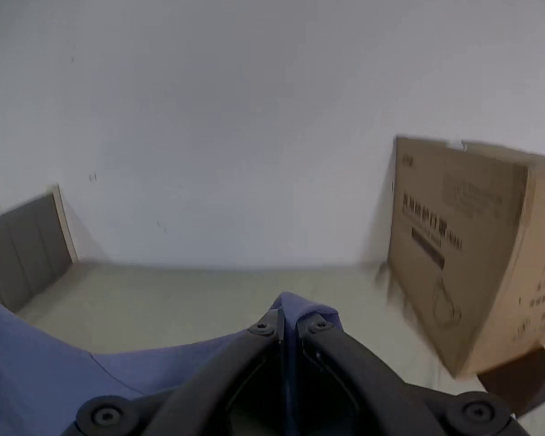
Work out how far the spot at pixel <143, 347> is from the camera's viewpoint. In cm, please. Around 61.1 centimetres.
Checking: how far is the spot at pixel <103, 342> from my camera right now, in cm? About 60.6 centimetres from the camera.
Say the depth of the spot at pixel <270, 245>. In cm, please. About 100.6 centimetres.
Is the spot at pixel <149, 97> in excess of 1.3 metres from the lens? nope
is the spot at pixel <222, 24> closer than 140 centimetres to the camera yep
